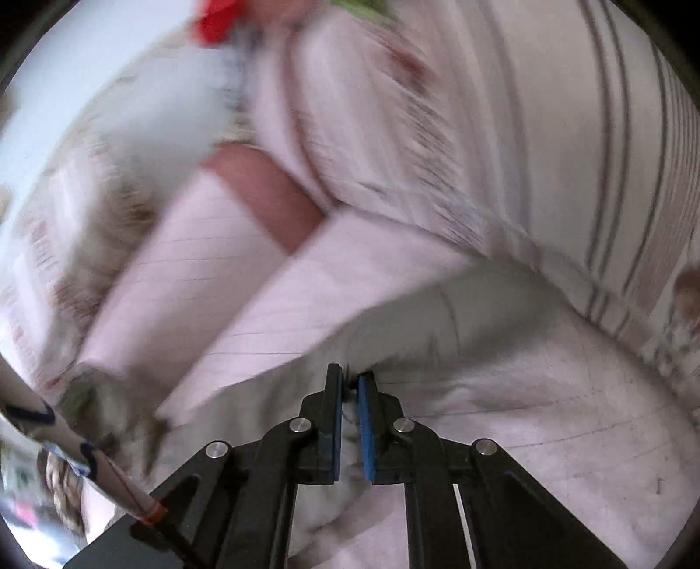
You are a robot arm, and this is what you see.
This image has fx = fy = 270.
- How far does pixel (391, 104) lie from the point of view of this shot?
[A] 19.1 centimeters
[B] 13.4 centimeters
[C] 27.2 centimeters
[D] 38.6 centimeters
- A
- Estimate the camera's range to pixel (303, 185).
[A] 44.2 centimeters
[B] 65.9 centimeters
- A
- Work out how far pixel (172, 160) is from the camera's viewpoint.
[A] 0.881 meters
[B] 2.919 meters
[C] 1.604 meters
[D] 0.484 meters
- D
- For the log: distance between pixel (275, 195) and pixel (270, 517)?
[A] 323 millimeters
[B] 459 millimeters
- B
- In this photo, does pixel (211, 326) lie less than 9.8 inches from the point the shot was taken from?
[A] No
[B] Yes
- A
